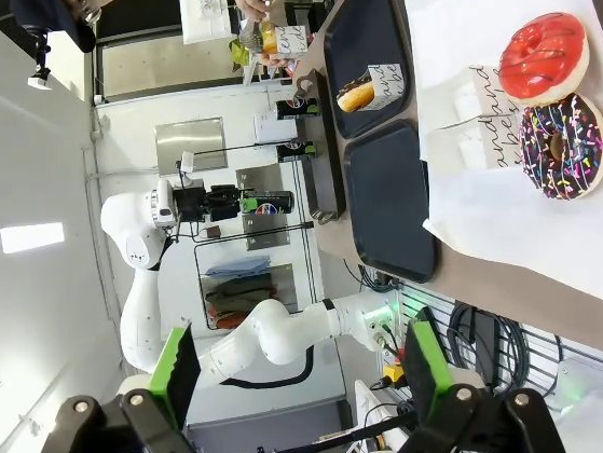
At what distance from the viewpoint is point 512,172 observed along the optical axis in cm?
35.0

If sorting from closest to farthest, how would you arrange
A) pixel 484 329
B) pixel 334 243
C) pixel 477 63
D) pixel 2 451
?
pixel 477 63
pixel 484 329
pixel 334 243
pixel 2 451

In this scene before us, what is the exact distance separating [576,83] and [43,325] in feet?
9.691

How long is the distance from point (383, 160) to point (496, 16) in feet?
1.131

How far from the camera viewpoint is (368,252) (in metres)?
0.765

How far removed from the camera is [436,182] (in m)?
0.457

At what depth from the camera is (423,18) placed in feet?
1.417

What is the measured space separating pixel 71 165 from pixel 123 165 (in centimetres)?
53.9

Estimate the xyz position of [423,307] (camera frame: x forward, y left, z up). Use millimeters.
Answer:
(1019, -332, -220)

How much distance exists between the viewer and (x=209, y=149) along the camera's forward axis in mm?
3517

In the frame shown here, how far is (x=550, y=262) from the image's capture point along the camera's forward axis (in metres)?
0.322

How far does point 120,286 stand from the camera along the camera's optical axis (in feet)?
11.546

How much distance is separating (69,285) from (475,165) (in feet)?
10.315

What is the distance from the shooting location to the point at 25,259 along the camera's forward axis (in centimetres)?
219.0

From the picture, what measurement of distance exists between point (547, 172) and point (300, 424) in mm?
4192

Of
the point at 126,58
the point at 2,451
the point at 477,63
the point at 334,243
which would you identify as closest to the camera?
the point at 477,63

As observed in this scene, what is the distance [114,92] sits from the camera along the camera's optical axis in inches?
130.51

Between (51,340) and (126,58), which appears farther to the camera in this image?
(126,58)

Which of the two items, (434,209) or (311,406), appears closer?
(434,209)

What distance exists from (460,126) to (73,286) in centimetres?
318.3

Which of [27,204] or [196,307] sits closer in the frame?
[27,204]

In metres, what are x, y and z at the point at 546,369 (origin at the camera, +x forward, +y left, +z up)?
(0.545, -0.416, -0.239)

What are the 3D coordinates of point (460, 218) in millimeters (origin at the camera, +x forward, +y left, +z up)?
(439, -187, 10)
